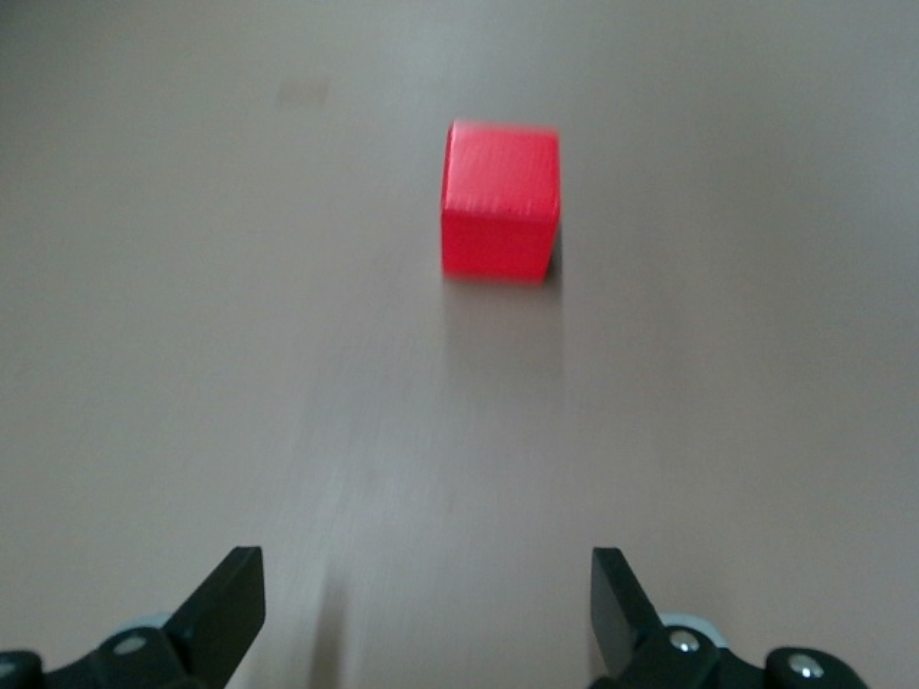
How wide must the gripper open to fit around the red block? Tell me briefly.
Approximately 4.8cm.
